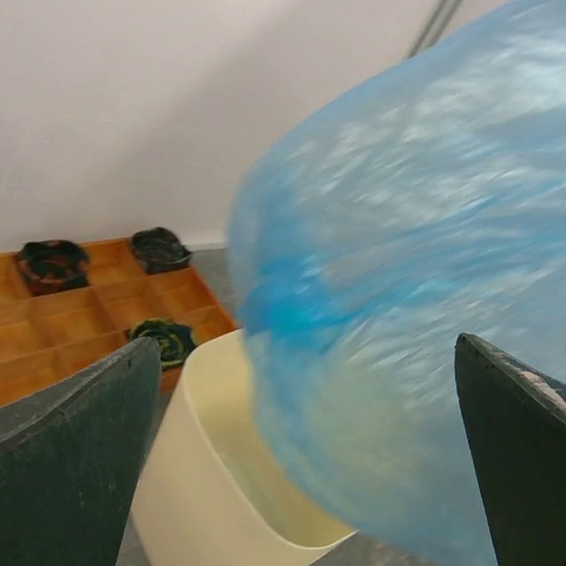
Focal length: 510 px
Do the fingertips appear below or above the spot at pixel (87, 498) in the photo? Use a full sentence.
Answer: The fingertips appear above the spot at pixel (87, 498) in the photo.
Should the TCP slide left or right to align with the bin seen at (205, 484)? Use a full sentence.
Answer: To bring the tool in line with the bin seen at (205, 484), nudge it left.
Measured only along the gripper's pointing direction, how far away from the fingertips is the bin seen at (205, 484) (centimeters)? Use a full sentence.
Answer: In the gripper's forward direction, the gap from the tips to the bin seen at (205, 484) measures 5.6 cm.
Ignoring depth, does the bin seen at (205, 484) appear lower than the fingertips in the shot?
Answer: Yes.
